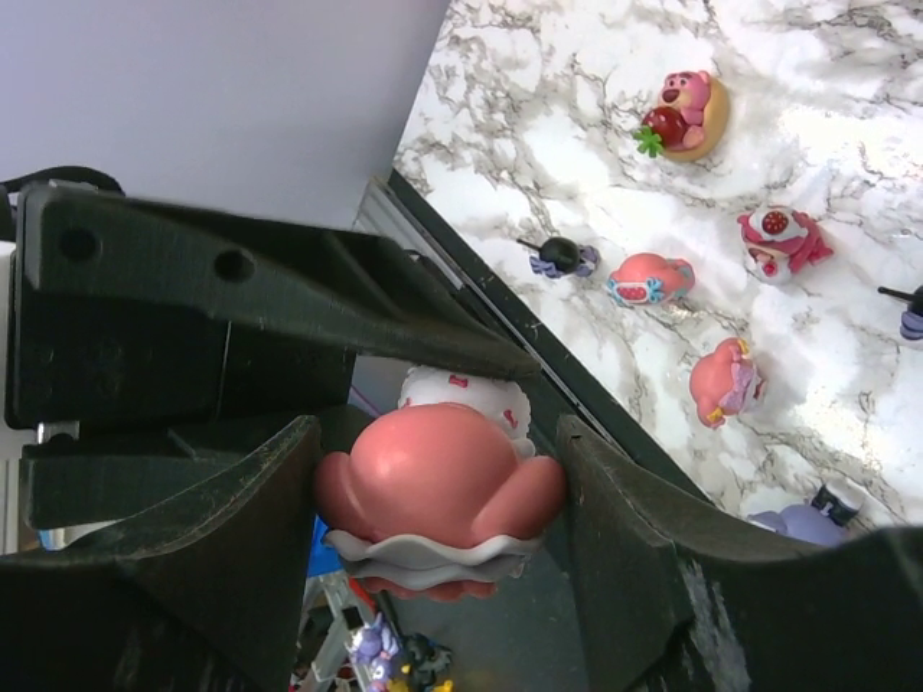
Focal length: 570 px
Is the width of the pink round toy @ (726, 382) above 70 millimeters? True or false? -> False.
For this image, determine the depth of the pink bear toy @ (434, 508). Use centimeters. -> I'd say 11.3 centimeters.
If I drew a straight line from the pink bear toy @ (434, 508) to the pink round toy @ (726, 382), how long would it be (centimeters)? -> Around 29.4 centimeters, point to point.
